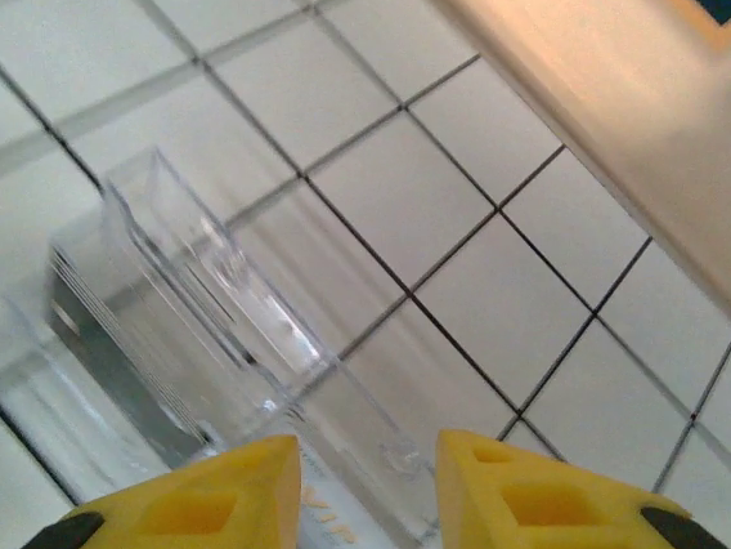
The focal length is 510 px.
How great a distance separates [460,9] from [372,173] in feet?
0.625

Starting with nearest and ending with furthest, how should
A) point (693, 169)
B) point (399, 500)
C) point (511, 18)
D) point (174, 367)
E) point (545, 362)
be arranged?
point (174, 367)
point (399, 500)
point (545, 362)
point (693, 169)
point (511, 18)

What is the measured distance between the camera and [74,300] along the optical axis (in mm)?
185

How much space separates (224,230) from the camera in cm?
28.6

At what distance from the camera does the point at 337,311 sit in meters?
0.294

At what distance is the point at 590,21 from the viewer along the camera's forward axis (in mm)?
371

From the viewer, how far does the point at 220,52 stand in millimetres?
327

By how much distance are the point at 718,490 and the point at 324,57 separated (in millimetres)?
396

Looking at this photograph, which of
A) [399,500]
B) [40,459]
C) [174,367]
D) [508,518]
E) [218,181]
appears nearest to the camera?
[508,518]

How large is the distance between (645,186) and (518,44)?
155mm

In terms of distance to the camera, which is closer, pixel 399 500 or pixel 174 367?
pixel 174 367

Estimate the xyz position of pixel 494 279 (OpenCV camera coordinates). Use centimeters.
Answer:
(8.6, 0.3, 33.9)

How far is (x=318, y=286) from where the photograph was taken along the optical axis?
0.295m

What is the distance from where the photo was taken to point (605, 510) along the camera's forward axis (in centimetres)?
6.3

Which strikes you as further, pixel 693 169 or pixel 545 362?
pixel 693 169

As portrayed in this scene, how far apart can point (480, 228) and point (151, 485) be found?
305 mm

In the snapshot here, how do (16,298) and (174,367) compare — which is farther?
(16,298)

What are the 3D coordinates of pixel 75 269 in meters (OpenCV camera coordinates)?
(-0.107, -0.002, 0.184)

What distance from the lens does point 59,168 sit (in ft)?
0.878

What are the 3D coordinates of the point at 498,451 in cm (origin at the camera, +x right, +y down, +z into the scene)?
(2.1, 2.8, 8.0)

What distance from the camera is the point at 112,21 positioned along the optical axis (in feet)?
1.011

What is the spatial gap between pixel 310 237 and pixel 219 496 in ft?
0.788

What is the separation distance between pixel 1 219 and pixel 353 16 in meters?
0.272
